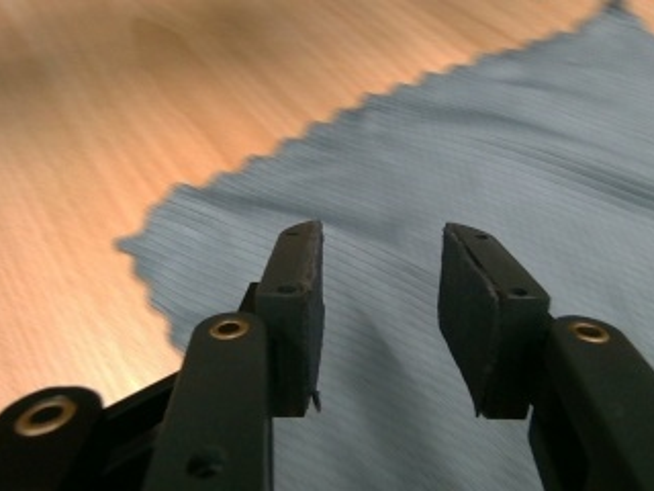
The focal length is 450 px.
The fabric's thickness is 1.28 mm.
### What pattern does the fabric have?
Fine parallel lines or ribs

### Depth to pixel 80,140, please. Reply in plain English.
17.4 centimeters or so.

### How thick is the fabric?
1.28 mm

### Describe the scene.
A black two-fingered gripper is open above a grey-blue cloth with a zigzag-cut edge. The cloth lies slightly rumpled on a light wood-grain surface.

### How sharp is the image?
Somewhat soft and blurry

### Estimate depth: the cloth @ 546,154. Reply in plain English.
It's 16.4 centimeters away.

